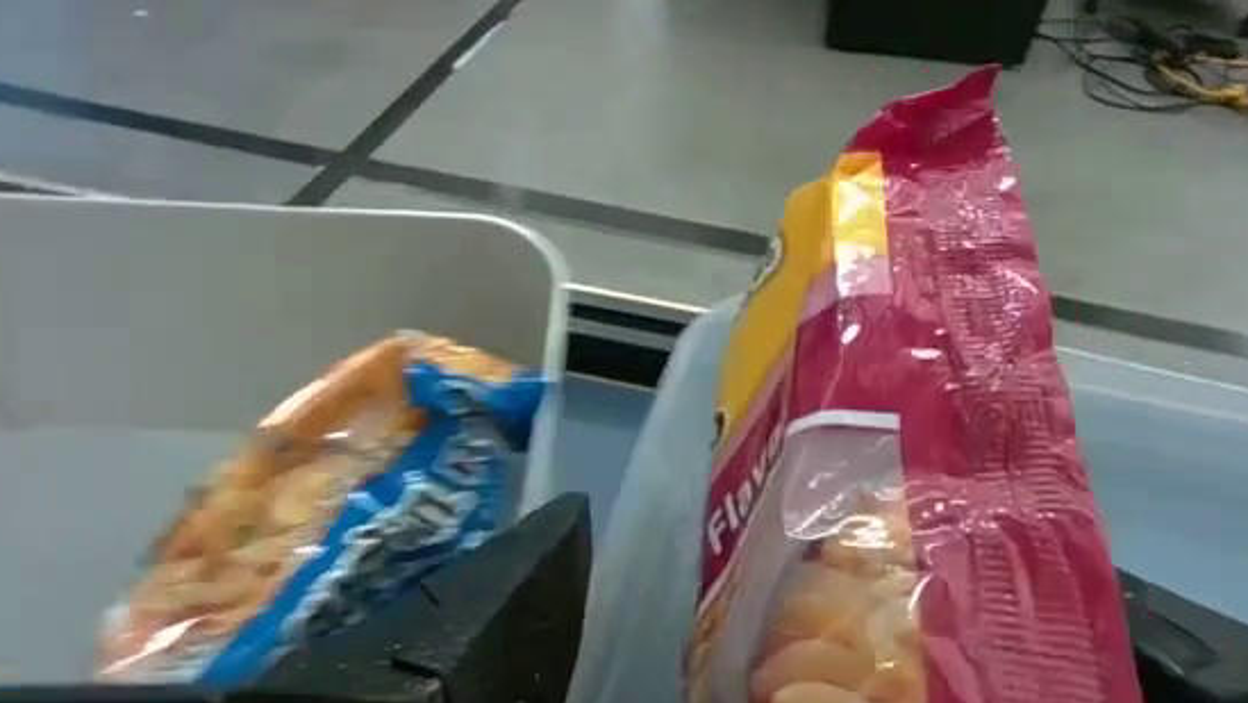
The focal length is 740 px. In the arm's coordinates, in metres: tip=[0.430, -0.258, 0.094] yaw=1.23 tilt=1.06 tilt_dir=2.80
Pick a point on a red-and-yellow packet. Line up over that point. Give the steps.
Red-and-yellow packet: pixel (896, 456)
Going straight down, the gripper lands at: (779, 528)
Gap right in the picture ~ 0.008 m
Gap up in the picture ~ -0.013 m (measured in the arm's xy plane; from this camera angle, the point appears above the landing spot)
Picture right, in the arm's axes = (cos(yaw), sin(yaw)) = (cos(1.23), sin(1.23)) = (0.334, 0.942)
Picture up, in the arm's axes = (-sin(yaw), cos(yaw)) = (-0.942, 0.334)
Move = gap right * picture right + gap up * picture up = 0.008 * (0.334, 0.942) + (-0.013) * (-0.942, 0.334) = (0.015, 0.003) m
Target = tip + move = (0.430, -0.258) + (0.015, 0.003) = (0.445, -0.255) m
Distance to move = sqrt(0.015**2 + 0.003**2) = 0.015 m
Lined up to begin with (within 0.02 m)? 0.015 < 0.02, so yes
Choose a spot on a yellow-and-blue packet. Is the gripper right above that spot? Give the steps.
Yellow-and-blue packet: pixel (326, 524)
Going straight down, the gripper lands at: (779, 528)
Gap right in the picture ~ -0.068 m
Gap up in the picture ~ 0.001 m
Picture right, in the arm's axes = (cos(yaw), sin(yaw)) = (cos(1.23), sin(1.23)) = (0.334, 0.942)
Picture up, in the arm's axes = (-sin(yaw), cos(yaw)) = (-0.942, 0.334)
Move = gap right * picture right + gap up * picture up = -0.068 * (0.334, 0.942) + 0.001 * (-0.942, 0.334) = (-0.024, -0.064) m
Target = tip + move = (0.430, -0.258) + (-0.024, -0.064) = (0.406, -0.322) m
Distance to move = sqrt((-0.024)**2 + (-0.064)**2) = 0.068 m
Lined up (within 0.02 m)? 0.068 >= 0.02, so no
